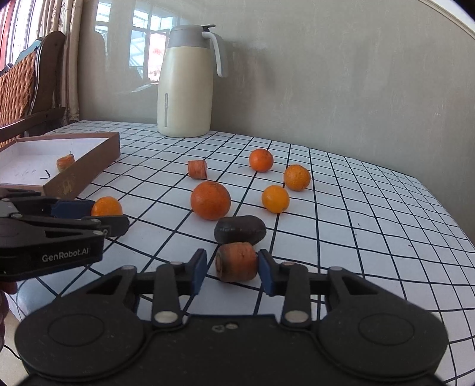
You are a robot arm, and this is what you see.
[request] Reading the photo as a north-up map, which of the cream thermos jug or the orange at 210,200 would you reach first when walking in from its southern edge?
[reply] The orange
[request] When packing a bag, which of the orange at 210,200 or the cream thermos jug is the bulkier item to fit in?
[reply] The cream thermos jug
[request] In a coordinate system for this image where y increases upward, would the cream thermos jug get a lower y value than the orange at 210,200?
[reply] No
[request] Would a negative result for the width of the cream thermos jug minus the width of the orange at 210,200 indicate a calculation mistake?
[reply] Yes
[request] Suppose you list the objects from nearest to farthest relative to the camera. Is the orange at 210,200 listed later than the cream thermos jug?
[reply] No
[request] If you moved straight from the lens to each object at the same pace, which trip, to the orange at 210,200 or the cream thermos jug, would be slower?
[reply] The cream thermos jug
